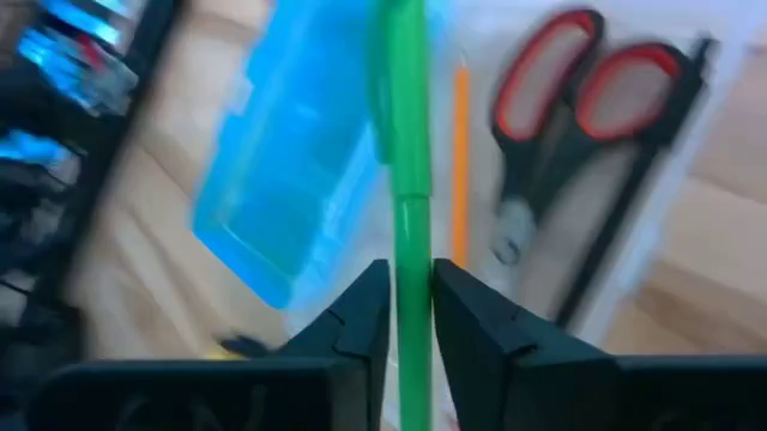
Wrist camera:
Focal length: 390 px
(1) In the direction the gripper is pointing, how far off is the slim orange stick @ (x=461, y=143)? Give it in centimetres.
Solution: 11.2 cm.
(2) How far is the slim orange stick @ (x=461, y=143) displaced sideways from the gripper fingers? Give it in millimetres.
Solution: Right by 32 mm.
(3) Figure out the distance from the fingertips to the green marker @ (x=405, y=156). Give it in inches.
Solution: 1.4 in.
